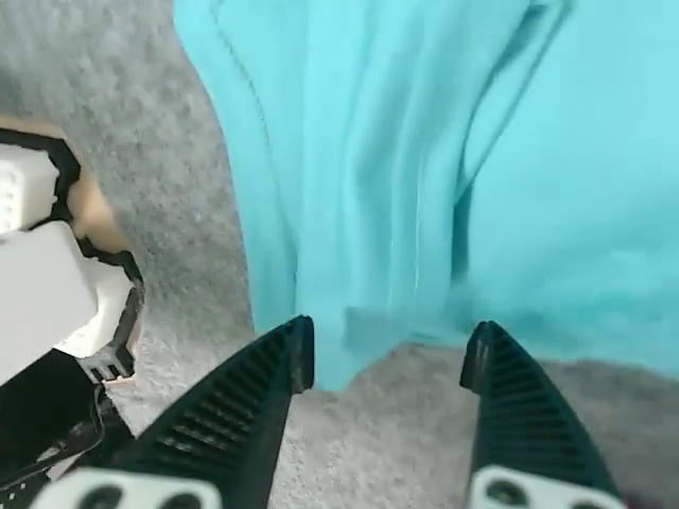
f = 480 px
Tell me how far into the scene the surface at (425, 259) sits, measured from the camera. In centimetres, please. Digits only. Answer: 14.9
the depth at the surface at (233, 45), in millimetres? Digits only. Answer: 144
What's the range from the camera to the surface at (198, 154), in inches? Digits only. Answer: 6.7
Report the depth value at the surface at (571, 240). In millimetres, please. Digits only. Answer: 135
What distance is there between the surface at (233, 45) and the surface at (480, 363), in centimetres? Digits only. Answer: 11.3
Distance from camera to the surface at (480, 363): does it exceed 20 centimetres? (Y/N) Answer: N.
